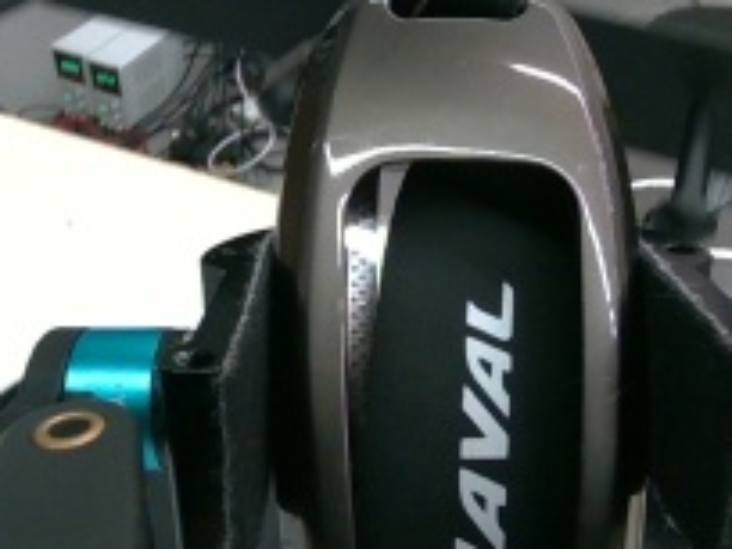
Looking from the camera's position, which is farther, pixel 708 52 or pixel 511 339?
pixel 708 52

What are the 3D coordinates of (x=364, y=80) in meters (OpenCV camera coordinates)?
(0.000, -0.022, 0.088)

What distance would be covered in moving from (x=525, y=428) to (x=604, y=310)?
1.4cm

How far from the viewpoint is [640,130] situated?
145 mm

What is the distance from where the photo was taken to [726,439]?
0.066 meters

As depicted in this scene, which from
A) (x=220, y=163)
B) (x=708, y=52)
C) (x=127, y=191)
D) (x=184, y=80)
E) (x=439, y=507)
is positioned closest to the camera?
(x=439, y=507)

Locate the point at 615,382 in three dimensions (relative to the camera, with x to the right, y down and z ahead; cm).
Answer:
(2.5, 1.1, 7.7)

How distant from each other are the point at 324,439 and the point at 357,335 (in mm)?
11

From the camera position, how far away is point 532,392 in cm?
7.7

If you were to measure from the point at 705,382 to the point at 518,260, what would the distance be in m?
0.020

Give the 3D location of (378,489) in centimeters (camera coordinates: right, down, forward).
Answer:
(0.1, 2.1, 7.6)

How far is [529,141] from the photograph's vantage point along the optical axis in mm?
82

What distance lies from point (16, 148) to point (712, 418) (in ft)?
1.498

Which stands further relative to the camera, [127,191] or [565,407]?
[127,191]

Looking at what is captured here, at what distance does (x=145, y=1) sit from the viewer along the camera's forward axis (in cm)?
17.0

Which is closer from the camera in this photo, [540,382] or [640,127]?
[540,382]

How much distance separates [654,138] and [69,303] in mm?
271

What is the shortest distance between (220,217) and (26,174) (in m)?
0.117

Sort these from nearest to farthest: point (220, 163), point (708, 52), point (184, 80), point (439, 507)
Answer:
point (439, 507) → point (708, 52) → point (220, 163) → point (184, 80)

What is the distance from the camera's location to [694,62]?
136 millimetres

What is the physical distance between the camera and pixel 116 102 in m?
1.450

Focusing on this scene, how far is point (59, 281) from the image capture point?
0.351 m

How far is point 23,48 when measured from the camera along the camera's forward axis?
5.610ft
